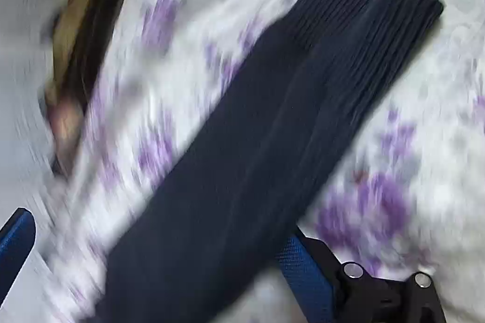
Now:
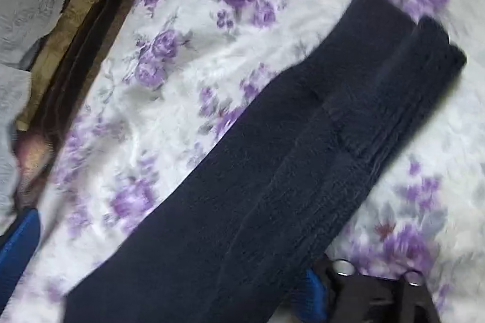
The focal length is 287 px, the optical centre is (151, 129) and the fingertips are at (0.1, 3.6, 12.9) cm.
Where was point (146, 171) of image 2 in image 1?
[166, 128]
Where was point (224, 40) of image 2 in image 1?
out of view
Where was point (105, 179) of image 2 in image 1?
[131, 138]
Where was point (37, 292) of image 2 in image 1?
[81, 251]
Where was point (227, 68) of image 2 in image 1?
[224, 23]
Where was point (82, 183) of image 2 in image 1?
[110, 143]
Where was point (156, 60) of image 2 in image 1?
[160, 23]
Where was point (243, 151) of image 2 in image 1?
[243, 104]
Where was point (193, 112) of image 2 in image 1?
[200, 68]
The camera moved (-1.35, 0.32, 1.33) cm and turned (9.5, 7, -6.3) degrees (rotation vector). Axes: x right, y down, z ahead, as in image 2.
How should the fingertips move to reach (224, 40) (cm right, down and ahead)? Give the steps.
Match in image 1: out of view, so can't triangulate
Estimated depth: about 14.6 cm
Right of the camera: about 3.9 cm
Down from the camera: about -4.8 cm
From the fingertips = (right, down, depth) - fingertips = (3.9, -4.8, 14.6) - (0.1, 3.6, 12.9) = (3.8, -8.4, 1.7) cm
Is that point where the fingertips would close? no
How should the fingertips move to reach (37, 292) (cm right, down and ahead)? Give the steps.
Match in image 1: (81, 251)
Lens distortion: too large to triangulate
Estimated depth: about 25.2 cm
Right of the camera: about -12.1 cm
Down from the camera: about 17.4 cm
From the fingertips = (right, down, depth) - fingertips = (-12.1, 17.4, 25.2) - (0.1, 3.6, 12.9) = (-12.2, 13.8, 12.3) cm
Is that point where the fingertips would close? no
